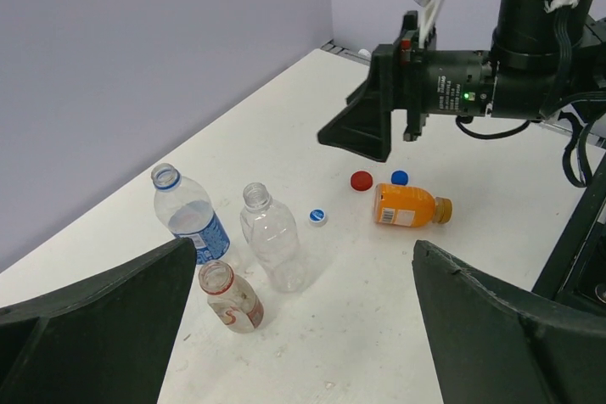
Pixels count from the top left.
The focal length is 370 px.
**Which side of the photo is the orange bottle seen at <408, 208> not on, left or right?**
left

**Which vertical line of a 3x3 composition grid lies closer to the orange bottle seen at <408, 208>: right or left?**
right

